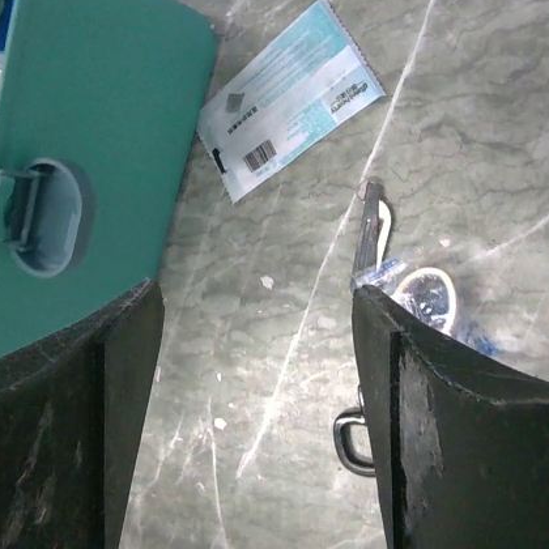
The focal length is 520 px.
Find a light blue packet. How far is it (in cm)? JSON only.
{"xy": [293, 115], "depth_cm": 26.4}
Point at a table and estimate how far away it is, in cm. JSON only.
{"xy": [254, 425], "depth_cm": 29.5}
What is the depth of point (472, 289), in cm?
23.1
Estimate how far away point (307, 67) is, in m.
0.258
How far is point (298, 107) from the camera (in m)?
0.262
